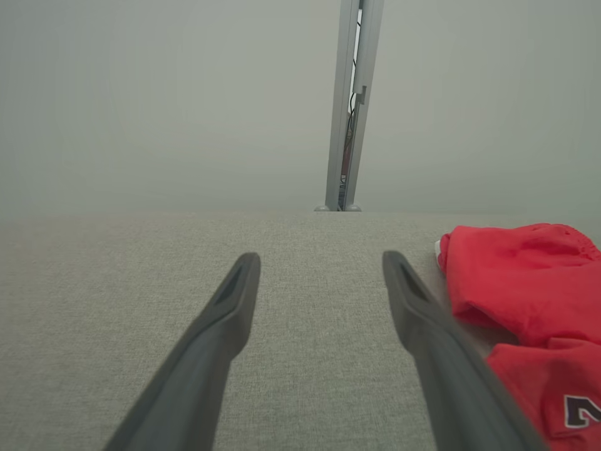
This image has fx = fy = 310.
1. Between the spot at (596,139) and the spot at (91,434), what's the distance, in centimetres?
99.7 cm.
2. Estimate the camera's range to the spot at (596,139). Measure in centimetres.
65.1 cm.
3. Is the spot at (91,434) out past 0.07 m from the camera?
Yes.
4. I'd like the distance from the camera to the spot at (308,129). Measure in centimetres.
64.4 cm.
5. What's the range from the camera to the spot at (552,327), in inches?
6.9 in.
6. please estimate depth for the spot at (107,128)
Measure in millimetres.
639 mm.
